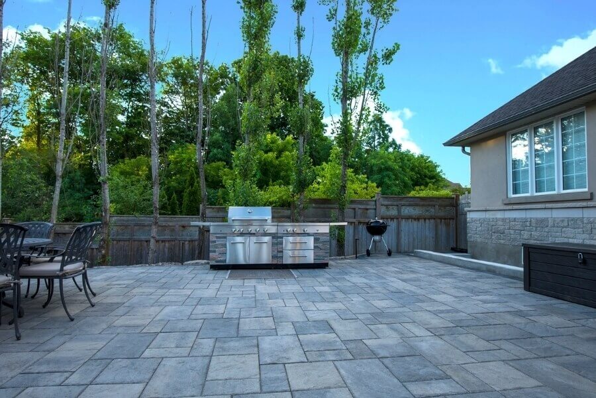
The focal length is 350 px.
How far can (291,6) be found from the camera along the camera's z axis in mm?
7656

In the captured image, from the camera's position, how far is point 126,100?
14.7 meters

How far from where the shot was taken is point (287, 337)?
267cm

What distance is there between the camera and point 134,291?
170 inches

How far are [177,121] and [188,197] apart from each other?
542 cm

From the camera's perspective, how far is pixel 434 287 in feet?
15.1

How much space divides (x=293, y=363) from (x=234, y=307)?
1518 mm

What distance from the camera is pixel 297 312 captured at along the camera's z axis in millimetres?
3398

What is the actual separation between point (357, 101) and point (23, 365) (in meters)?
6.98

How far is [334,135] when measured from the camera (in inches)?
305

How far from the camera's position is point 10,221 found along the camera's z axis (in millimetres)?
6836

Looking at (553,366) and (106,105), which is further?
(106,105)

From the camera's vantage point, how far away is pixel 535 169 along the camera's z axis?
5836mm

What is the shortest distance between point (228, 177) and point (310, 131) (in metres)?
4.13

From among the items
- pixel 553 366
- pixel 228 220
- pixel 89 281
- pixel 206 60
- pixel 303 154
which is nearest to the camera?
pixel 553 366

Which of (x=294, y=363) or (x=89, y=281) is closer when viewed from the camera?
(x=294, y=363)

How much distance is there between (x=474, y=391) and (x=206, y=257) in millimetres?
6661

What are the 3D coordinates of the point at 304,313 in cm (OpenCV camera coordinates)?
(7, 109, 335)

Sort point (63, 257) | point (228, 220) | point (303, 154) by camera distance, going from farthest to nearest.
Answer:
1. point (303, 154)
2. point (228, 220)
3. point (63, 257)

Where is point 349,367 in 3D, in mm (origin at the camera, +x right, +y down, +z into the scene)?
(312, 1021, 2133)

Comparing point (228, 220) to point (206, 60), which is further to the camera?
point (206, 60)

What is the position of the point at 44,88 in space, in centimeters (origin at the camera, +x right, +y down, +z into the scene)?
(-945, -410, 1305)

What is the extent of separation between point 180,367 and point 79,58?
46.2 feet
